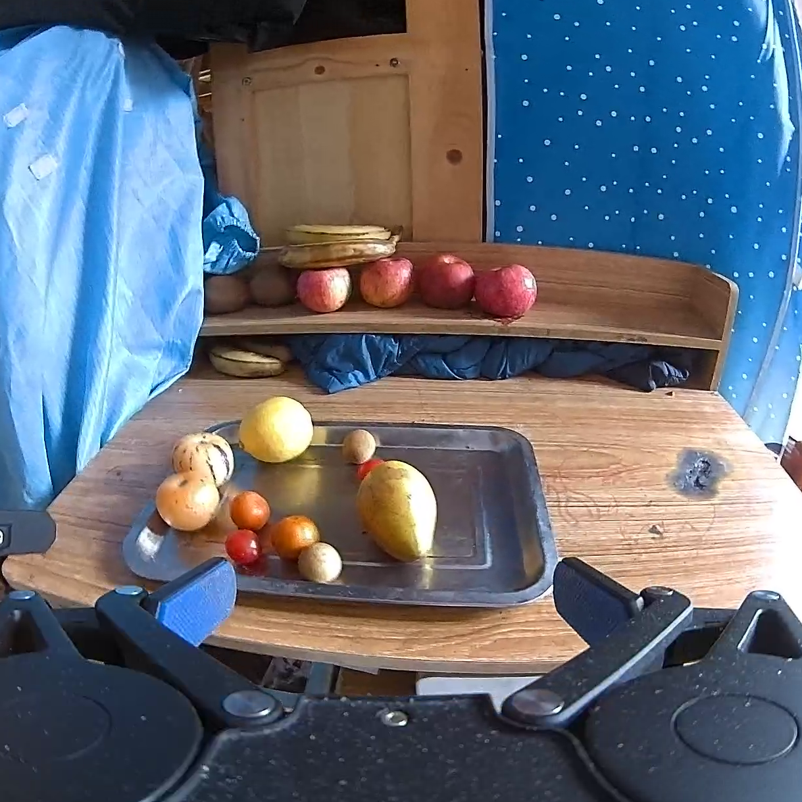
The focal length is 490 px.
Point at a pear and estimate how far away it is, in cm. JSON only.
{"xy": [397, 499], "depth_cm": 30.5}
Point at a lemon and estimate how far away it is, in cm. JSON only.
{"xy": [276, 431], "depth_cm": 38.9}
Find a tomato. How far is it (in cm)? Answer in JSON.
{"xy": [250, 511], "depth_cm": 33.4}
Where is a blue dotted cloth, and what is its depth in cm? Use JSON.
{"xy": [656, 125], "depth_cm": 43.2}
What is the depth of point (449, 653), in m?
0.257
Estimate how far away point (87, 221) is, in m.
0.392
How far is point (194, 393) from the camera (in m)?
0.537
